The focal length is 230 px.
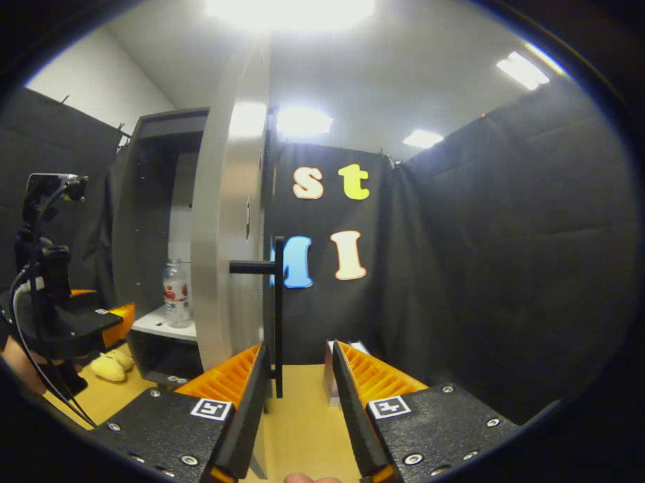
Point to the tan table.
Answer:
(298, 434)

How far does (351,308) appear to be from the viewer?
3.477 feet

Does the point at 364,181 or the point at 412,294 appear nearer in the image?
the point at 412,294

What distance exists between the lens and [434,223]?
984mm

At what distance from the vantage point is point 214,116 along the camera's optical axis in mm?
108

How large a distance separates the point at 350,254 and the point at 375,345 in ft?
1.859

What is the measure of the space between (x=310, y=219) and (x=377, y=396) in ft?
3.794

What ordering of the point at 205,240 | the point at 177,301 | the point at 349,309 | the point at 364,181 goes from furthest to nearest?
1. the point at 364,181
2. the point at 349,309
3. the point at 177,301
4. the point at 205,240

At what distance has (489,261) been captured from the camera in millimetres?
662

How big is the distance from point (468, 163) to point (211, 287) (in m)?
1.086

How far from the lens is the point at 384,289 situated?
111.0 cm

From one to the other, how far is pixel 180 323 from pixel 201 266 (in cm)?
40.3

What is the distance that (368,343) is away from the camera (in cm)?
102.3

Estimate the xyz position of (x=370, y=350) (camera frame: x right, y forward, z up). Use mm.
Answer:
(263, 1014, -632)

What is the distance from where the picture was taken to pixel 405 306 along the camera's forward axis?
1.005 m

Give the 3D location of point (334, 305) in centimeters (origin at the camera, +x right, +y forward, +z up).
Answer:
(6.4, 104.9, -35.1)

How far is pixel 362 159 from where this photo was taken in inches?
56.61

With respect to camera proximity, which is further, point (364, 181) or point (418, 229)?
point (364, 181)
